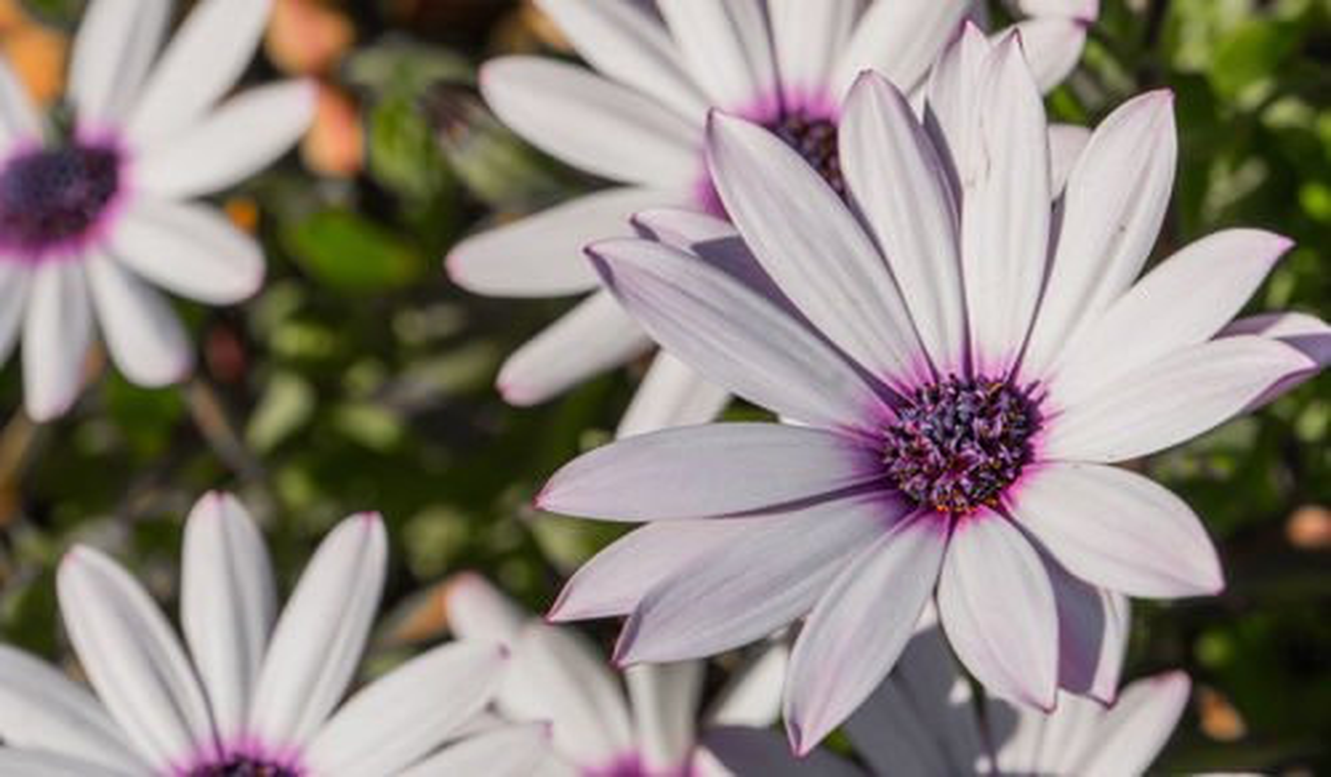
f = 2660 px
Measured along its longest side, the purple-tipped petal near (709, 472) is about 2.6 centimeters.
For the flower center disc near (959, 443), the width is 1.3 centimeters.
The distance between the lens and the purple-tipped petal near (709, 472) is 20.6 centimeters.
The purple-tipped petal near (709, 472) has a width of 0.7 centimeters.
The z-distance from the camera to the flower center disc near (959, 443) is 21.8 centimeters.
